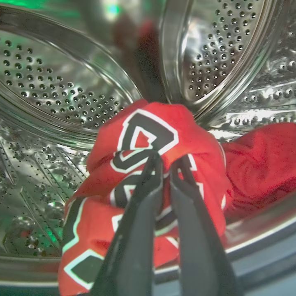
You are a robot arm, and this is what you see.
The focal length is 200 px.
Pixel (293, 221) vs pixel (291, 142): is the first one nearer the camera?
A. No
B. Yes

B

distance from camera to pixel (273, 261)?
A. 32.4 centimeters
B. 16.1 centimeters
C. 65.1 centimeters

B

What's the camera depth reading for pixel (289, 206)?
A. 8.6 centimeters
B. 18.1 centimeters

B

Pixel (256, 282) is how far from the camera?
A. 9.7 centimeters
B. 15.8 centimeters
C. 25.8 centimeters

B

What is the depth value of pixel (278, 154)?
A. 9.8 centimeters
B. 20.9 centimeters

B

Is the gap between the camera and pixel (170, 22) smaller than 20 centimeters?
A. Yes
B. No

B

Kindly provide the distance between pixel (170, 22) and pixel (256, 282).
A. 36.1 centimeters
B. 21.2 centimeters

A

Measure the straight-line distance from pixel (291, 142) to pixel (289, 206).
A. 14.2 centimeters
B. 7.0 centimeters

B

